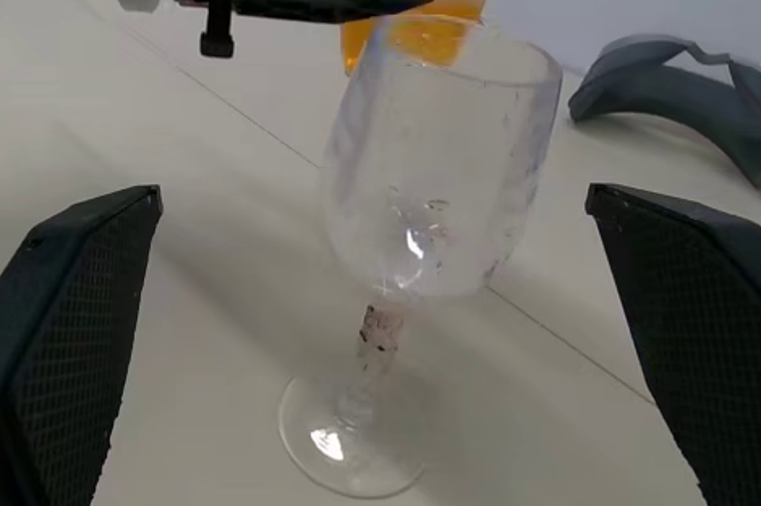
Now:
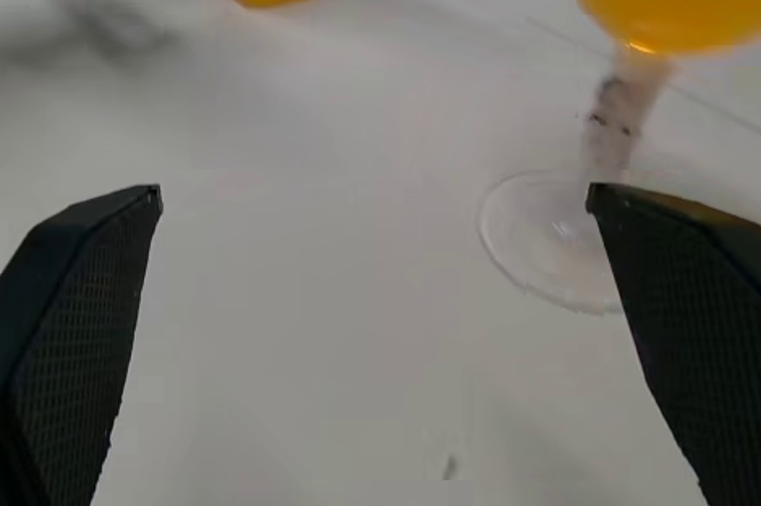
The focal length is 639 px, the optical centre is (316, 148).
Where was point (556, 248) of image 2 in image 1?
[352, 431]
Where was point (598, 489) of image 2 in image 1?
out of view
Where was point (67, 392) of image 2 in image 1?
on the gripper
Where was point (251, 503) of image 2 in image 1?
out of view
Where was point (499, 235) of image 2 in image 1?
[306, 417]
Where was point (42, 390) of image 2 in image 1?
on the gripper
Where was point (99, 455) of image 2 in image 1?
on the gripper
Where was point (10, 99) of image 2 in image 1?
out of view
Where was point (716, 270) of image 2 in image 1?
on the gripper
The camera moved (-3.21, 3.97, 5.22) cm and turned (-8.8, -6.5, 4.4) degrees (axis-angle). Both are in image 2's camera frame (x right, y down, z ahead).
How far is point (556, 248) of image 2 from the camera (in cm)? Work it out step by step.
Match in image 1: (352, 431)
Lens distortion: small
Corrected for the turn = (352, 431) rotated by (8.8, 6.5, -4.4) degrees = (439, 317)
Shift in x = 439 − 556 = -117 px
Pixels from centre = 439 − 316 = 123 px
Depth = (focal length × move right − pixels from centre × move ahead) / shift = (639 × (-3.21) − 123 × 5.22) / (-117) = (-2051.19 − 642.06) / (-117) = -2693.25 / (-117) = 23.0 cm
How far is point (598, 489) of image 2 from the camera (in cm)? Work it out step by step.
Match in image 1: out of view, so can't triangulate
Estimated depth ≈ 16.0 cm
